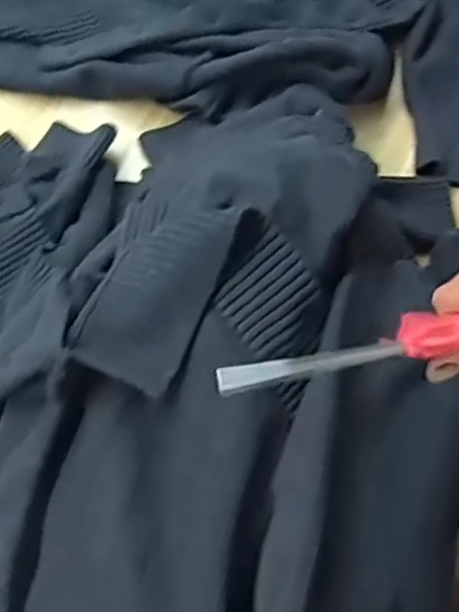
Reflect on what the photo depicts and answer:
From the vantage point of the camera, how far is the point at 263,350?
1.456ft

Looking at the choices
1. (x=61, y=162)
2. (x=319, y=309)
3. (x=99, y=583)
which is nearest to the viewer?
(x=99, y=583)

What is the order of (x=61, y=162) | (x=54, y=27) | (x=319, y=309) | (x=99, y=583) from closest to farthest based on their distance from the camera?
(x=99, y=583) < (x=319, y=309) < (x=61, y=162) < (x=54, y=27)

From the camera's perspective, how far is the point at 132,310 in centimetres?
42.7

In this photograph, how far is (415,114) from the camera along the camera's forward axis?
70.4 centimetres

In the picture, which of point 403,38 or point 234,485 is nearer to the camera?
point 234,485

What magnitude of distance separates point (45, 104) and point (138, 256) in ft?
1.07

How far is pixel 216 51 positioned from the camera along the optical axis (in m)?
0.67

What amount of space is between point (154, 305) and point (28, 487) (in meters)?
0.14

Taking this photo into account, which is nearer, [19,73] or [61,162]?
[61,162]

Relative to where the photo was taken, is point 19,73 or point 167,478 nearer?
point 167,478

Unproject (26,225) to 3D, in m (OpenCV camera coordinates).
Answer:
(-0.184, -0.073, 0.579)

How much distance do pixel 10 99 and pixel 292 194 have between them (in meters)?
0.37

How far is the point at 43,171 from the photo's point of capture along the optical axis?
0.59 m

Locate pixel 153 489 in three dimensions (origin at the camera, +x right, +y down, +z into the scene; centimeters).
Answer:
(-4.7, 10.9, 40.3)

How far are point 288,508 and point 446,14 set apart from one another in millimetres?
573

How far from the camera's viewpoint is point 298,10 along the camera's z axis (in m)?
0.71

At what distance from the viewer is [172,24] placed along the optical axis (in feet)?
2.17

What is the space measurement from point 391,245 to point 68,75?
0.36 meters

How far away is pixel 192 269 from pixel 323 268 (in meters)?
0.10

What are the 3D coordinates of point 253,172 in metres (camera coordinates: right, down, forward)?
(0.017, -0.100, 0.489)

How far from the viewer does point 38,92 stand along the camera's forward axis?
0.68 meters

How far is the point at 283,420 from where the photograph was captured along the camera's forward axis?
1.445 feet
